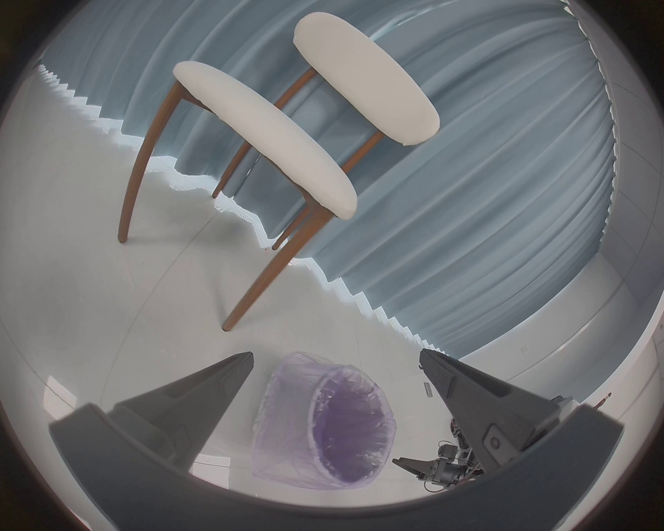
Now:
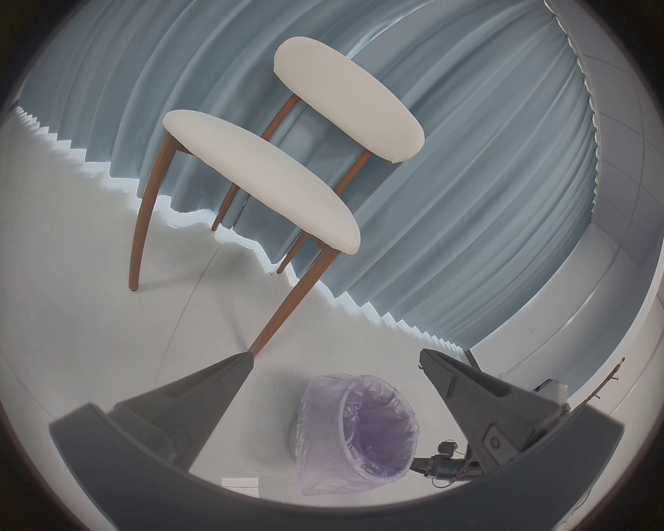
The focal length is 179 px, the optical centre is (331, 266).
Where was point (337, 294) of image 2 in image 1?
[330, 278]
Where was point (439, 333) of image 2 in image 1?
[430, 338]
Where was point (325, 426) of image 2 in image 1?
[289, 409]
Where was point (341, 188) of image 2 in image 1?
[348, 167]
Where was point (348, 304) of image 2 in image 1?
[341, 291]
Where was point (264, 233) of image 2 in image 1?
[264, 206]
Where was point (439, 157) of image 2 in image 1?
[454, 152]
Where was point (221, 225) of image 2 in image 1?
[222, 193]
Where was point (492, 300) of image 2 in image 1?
[489, 313]
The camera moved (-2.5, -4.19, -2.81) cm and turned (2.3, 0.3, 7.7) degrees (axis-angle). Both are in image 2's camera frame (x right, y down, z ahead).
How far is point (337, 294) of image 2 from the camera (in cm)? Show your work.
Same point in image 1: (330, 278)
Lens distortion: small
Without the rotation = (330, 278) rotated by (-2.3, -0.3, -7.7) degrees = (331, 285)
Shift in y = 285 - 294 = -9 px, too small to triangulate
Depth by eye ≈ 90.5 cm
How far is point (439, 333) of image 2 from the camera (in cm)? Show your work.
Same point in image 1: (430, 338)
Lens distortion: too large to triangulate
Depth by eye ≈ 151.4 cm
